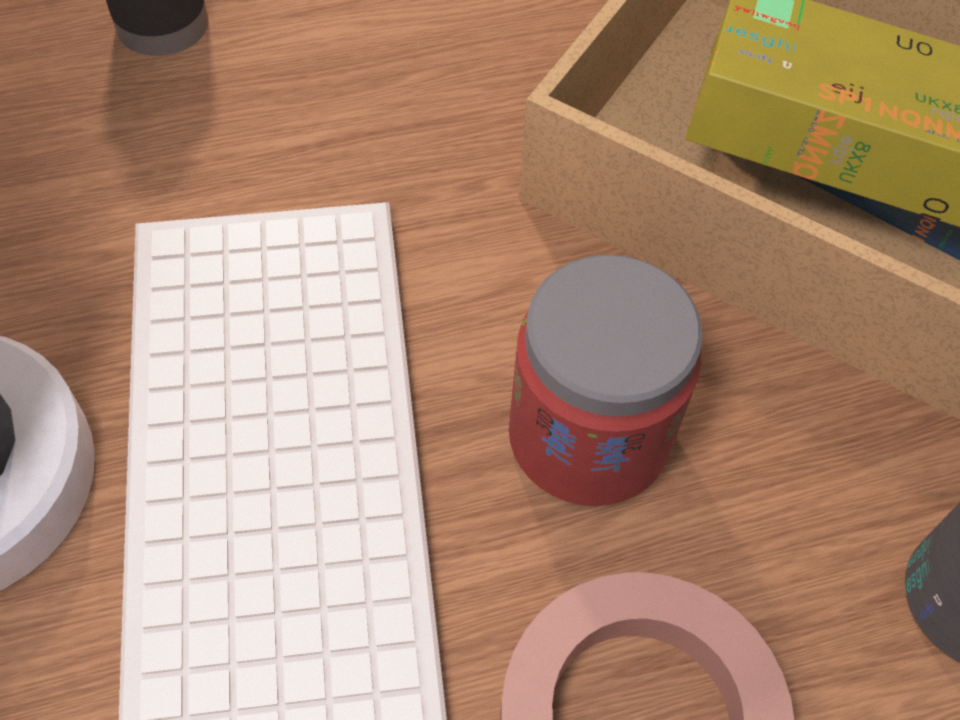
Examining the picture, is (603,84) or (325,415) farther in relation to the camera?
(603,84)

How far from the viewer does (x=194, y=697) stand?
1.484 feet

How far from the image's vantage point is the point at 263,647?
0.463m

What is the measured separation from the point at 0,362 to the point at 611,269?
27.6cm

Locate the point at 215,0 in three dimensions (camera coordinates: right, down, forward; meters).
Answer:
(-0.160, -0.217, 0.682)

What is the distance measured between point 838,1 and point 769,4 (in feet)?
0.328

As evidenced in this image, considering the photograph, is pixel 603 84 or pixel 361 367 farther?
pixel 603 84

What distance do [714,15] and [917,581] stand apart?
365mm

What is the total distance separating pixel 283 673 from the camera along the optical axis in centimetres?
46.1

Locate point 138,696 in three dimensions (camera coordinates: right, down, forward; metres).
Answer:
(-0.137, 0.135, 0.455)

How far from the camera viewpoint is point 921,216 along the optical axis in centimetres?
58.5

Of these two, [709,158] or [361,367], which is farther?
[709,158]

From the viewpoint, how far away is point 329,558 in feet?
1.587

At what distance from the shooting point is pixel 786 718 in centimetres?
44.7

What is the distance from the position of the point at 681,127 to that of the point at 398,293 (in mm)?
196

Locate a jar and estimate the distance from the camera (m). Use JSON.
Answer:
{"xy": [603, 378], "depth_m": 0.438}

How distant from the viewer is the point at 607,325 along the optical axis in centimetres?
45.0

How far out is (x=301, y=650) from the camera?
46.3 centimetres
